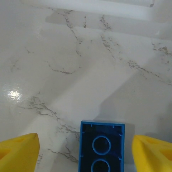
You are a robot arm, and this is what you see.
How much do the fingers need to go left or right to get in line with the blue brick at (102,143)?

Right: 1.2 cm.

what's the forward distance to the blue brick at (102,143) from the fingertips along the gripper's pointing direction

0.7 cm.

